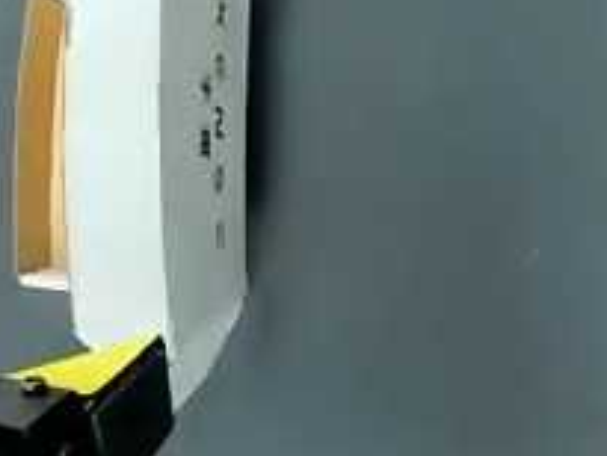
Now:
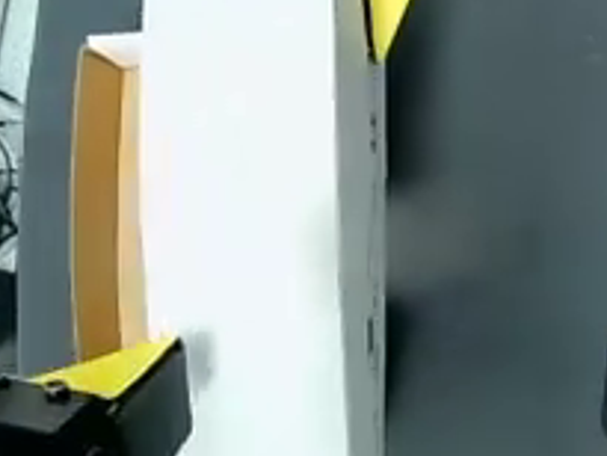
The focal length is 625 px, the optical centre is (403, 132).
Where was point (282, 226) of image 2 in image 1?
[128, 30]
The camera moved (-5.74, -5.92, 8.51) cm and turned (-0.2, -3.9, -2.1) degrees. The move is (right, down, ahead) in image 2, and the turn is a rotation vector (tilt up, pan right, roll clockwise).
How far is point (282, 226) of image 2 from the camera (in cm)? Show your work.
Same point in image 1: (128, 30)
Lens distortion: too large to triangulate
Estimated depth: about 12.5 cm
